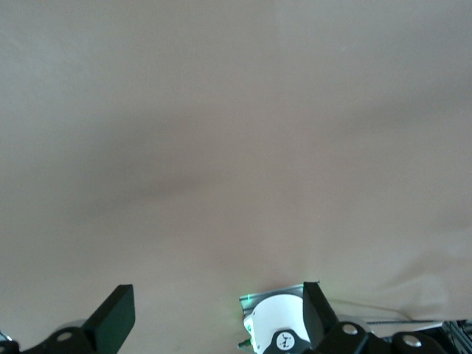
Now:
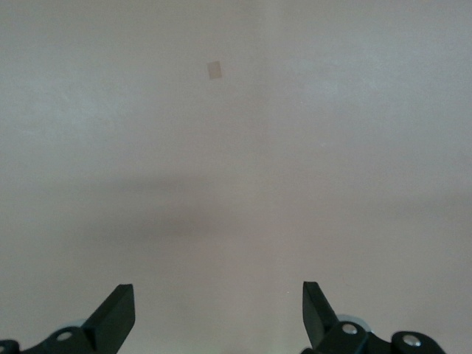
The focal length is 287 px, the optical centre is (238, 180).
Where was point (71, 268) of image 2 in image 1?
[90, 237]
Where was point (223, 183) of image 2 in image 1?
[236, 115]
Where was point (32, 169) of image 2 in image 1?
[10, 142]
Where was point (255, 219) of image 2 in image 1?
[277, 148]
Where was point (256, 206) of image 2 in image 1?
[276, 134]
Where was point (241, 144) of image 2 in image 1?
[249, 64]
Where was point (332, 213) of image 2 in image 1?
[360, 126]
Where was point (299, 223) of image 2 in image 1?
[325, 144]
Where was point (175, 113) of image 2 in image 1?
[162, 40]
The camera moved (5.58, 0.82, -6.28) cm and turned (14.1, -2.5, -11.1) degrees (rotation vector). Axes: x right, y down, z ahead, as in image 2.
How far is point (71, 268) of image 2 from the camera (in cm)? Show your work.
Match in image 1: (90, 237)
Lens distortion: small
Corrected for the turn = (90, 237) rotated by (-14.1, 2.5, 11.1) degrees = (80, 282)
Shift in y = 282 − 268 = 14 px
Pixels from centre = 282 − 180 = 102 px
Depth = (focal length × move down − pixels from centre × move ahead) / shift = (287 × 0.82 − 102 × (-6.28)) / 14 = (235.34 − (-640.56)) / 14 = 875.9 / 14 = 62.6 cm
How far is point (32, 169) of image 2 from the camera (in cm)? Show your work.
Match in image 1: (10, 142)
Lens distortion: small
Corrected for the turn = (10, 142) rotated by (-14.1, 2.5, 11.1) degrees = (38, 173)
Shift in x = 38 − 32 = 6 px, too small to triangulate
Depth by eye ≈ 57.9 cm
